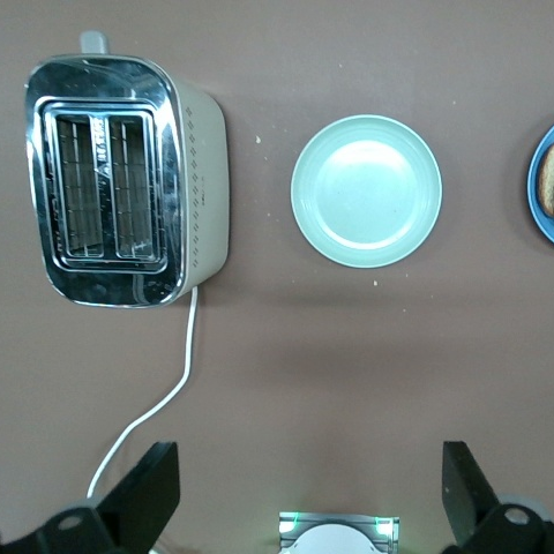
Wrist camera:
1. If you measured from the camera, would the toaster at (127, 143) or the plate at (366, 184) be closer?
The toaster
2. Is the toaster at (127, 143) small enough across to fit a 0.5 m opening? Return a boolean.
True
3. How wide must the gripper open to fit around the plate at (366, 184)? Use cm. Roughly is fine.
~20 cm
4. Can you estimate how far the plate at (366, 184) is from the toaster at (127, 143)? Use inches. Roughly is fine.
~12 in
